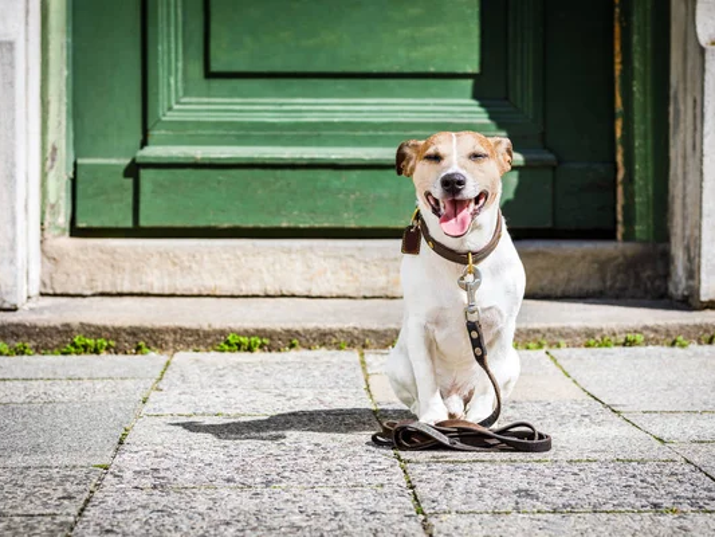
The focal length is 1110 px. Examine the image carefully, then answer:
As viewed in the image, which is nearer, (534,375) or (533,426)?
(533,426)

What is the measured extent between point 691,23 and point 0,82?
3.30 m

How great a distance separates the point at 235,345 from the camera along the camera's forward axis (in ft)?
16.6

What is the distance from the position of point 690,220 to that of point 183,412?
9.45ft

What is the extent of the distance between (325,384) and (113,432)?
106cm

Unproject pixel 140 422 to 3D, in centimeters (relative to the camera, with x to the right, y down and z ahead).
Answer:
(-73, 51, 370)

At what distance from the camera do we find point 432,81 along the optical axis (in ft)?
19.4

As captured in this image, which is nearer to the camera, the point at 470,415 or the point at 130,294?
the point at 470,415

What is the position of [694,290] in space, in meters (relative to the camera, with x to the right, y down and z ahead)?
(1.66, 0.11, 5.44)

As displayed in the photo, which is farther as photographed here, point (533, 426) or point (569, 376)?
point (569, 376)

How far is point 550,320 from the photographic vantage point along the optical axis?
17.1ft

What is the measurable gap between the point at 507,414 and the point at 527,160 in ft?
7.45

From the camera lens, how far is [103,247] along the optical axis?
5600mm

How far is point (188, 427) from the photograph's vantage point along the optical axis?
364cm

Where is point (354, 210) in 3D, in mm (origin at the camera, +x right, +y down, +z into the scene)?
(-14, -308, 5844)

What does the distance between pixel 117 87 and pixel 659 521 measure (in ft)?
13.4

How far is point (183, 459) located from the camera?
322 cm

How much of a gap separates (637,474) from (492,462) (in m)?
0.41

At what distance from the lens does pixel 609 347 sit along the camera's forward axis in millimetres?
5147

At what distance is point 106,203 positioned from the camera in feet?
19.1

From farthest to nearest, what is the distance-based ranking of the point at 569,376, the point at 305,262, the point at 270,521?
the point at 305,262
the point at 569,376
the point at 270,521

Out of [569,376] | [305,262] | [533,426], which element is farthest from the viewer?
[305,262]

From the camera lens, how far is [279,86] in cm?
589
